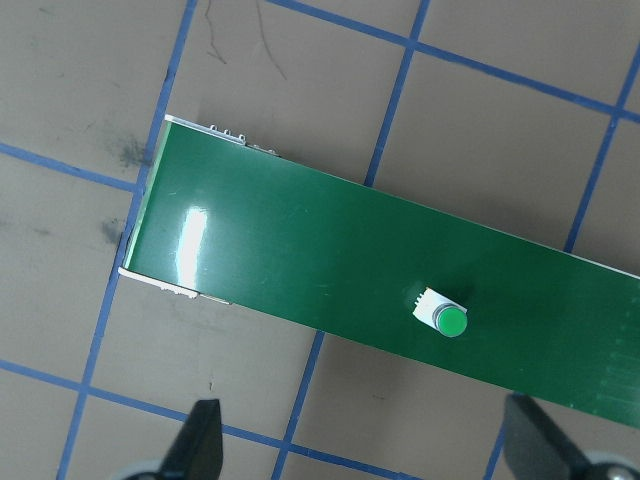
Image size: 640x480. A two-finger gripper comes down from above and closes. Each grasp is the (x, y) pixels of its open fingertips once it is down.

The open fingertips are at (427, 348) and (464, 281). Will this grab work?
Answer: Yes

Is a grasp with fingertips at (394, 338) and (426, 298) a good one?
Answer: No

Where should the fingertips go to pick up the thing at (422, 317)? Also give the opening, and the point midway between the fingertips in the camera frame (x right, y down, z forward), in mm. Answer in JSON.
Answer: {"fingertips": [[421, 333], [461, 290]], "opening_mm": 53, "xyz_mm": [107, 69, 427]}

